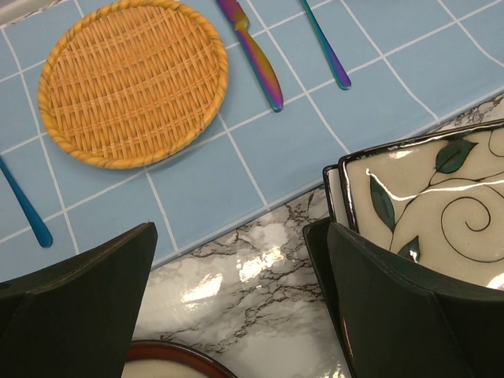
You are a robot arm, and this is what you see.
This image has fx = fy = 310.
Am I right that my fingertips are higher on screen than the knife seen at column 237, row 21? No.
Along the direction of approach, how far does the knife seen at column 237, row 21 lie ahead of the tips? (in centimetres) About 24.9 centimetres, forward only.
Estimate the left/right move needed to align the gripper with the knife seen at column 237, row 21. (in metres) My estimate is 0.010 metres to the left.
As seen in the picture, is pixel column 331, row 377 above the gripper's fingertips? No.
